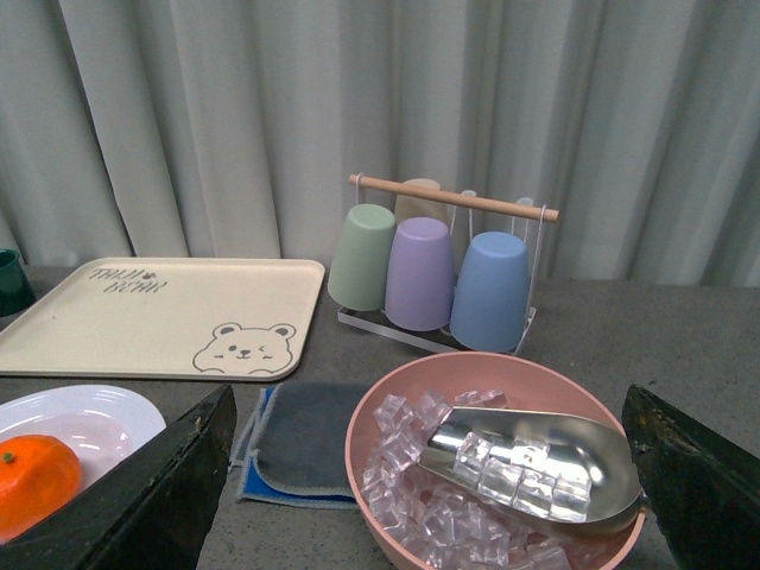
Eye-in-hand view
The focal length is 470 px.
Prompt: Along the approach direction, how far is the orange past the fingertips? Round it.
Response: 17 cm.

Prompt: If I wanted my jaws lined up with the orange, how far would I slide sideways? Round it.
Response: 27 cm to the left.

